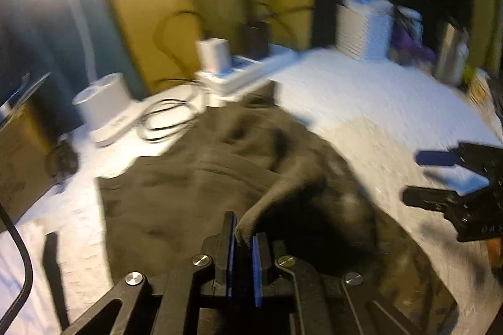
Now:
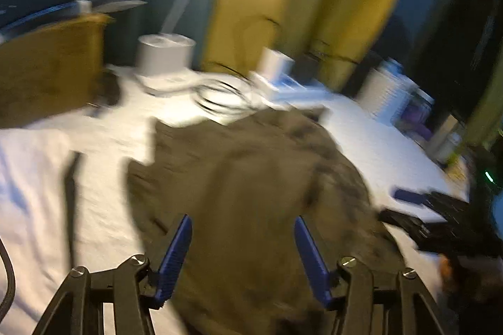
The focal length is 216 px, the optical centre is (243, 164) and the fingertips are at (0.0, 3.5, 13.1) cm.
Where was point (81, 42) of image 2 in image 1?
[17, 139]
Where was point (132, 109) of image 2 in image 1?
[87, 171]
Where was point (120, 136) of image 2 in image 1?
[78, 204]
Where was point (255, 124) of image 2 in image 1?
[194, 138]
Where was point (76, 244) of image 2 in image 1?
[67, 312]
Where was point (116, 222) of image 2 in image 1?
[88, 288]
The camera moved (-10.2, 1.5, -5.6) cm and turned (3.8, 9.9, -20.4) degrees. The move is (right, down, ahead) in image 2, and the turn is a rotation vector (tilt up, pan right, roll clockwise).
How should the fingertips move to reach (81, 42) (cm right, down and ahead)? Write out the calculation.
Match in image 1: (17, 139)
Lens distortion: too large to triangulate
Estimated depth ≈ 17.4 cm
Right of the camera ≈ -19.6 cm
Down from the camera ≈ -14.7 cm
Offset = (right, down, depth) - fingertips = (-19.6, -14.7, 17.4) - (0.0, 3.5, 13.1) = (-19.6, -18.2, 4.3) cm
Is that point where the fingertips would close? no
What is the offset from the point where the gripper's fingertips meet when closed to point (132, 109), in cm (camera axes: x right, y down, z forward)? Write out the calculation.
Match in image 1: (87, 171)
Lens distortion: too large to triangulate
Estimated depth ≈ 26.9 cm
Right of the camera ≈ -15.6 cm
Down from the camera ≈ -7.6 cm
Offset = (right, down, depth) - fingertips = (-15.6, -7.6, 26.9) - (0.0, 3.5, 13.1) = (-15.6, -11.1, 13.8) cm
Is that point where the fingertips would close? no
